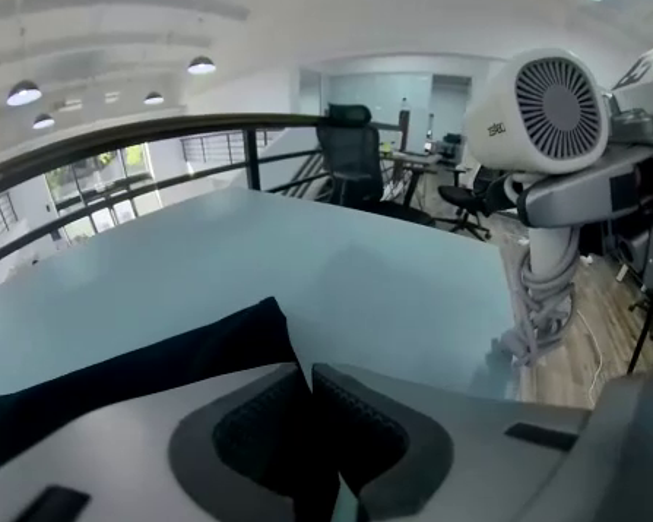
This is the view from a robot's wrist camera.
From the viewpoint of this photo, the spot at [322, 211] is 53.0 cm away.
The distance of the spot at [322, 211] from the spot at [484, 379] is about 45.4 cm.
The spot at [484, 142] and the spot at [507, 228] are 328.2 cm apart.
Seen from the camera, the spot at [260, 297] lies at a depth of 27.5 cm.
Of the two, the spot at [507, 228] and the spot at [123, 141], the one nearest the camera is the spot at [123, 141].
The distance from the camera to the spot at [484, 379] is 18.1 cm.
